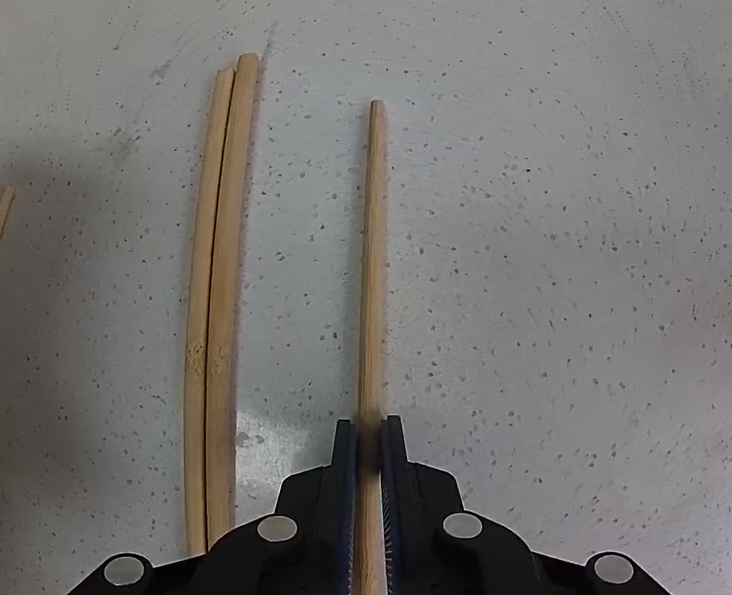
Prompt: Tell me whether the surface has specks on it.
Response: Yes, the surface is dotted with small dark specks.

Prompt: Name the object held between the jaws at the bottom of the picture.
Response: It is a thin wooden stick that looks like a chopstick.

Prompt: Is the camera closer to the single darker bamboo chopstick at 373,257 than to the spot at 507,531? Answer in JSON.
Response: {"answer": false}

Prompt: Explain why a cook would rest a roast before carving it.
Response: Resting a roast helps the meat keep more of its juices when it is cut.

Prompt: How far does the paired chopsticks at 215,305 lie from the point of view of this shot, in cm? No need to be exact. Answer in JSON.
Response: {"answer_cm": 14}

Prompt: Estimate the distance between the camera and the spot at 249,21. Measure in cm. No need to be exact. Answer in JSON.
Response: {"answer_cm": 16}

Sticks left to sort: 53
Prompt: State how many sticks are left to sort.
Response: There are 53 sticks left to sort.

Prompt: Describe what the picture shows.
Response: A black gripper holds a thin wooden stick over a pale speckled surface, with two similar sticks lying side by side to its left and the tip of another at the left edge.

